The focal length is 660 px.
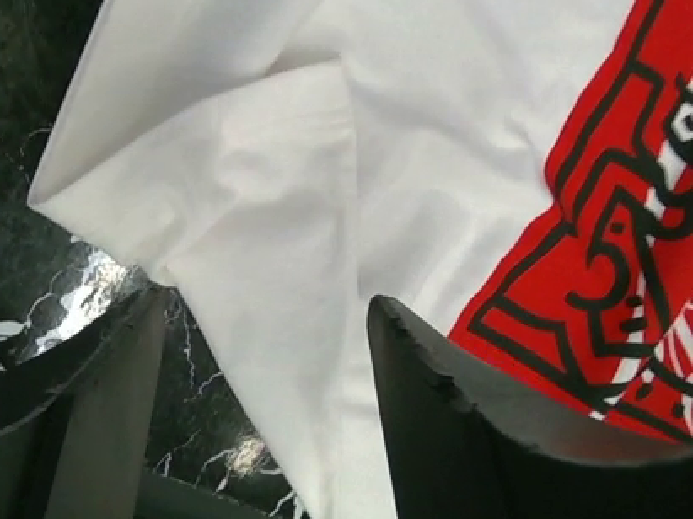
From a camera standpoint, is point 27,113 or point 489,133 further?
point 489,133

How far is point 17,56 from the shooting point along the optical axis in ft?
0.668

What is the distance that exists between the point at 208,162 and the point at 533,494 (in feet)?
0.648

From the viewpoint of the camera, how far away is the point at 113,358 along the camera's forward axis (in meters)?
0.106

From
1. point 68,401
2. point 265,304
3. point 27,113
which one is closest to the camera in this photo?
point 68,401

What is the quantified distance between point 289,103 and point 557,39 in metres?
0.121

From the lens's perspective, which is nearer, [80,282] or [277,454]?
[80,282]

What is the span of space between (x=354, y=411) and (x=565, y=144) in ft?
0.509

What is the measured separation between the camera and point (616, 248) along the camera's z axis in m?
0.335

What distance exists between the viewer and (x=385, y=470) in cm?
33.2

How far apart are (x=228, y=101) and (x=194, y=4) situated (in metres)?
0.036

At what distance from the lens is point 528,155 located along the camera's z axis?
0.298 metres

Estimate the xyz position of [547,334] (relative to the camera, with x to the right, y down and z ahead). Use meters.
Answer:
(0.098, 0.037, 0.339)

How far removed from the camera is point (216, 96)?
23.5cm

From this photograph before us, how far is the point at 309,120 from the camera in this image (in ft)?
0.827

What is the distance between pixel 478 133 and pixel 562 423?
21.7 cm

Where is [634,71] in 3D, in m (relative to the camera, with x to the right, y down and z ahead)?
(0.129, -0.085, 0.304)

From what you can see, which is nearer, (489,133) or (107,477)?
(107,477)

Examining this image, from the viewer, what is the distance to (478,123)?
0.282 meters

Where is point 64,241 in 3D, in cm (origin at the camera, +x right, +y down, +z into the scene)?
(-10.4, -0.6, 23.2)

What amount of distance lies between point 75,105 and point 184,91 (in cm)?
3.9

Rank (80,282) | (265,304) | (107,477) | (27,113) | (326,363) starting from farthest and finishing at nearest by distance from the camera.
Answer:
(326,363)
(265,304)
(80,282)
(27,113)
(107,477)

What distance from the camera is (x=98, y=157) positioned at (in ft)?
0.739
